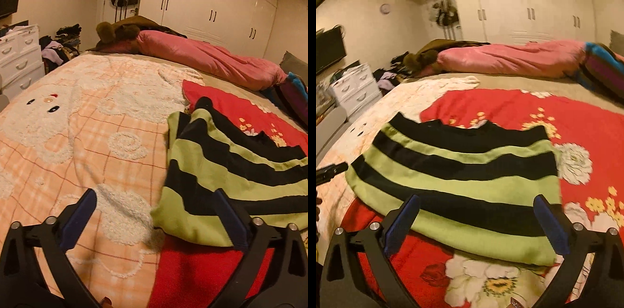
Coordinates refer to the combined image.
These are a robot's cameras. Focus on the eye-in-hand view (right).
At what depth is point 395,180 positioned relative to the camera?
0.262 meters

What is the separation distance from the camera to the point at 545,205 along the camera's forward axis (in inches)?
3.50

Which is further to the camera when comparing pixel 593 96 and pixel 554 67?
pixel 554 67

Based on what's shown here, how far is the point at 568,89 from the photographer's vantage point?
0.502 m

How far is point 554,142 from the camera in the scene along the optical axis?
0.936 feet

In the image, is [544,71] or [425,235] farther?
[544,71]

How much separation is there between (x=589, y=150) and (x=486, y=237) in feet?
0.947

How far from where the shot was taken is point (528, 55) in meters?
0.587

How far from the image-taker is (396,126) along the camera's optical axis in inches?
12.29

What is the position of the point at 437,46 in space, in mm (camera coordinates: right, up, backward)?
(-239, 775, -819)

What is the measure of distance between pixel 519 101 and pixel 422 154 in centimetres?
32.6

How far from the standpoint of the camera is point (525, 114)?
0.367 meters

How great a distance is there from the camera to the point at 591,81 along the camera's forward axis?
0.456m

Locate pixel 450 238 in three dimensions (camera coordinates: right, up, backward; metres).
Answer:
(-0.026, -0.110, -0.166)

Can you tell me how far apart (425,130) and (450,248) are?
24.9 centimetres

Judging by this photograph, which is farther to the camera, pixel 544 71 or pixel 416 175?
pixel 544 71

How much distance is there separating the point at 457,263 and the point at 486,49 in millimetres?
959
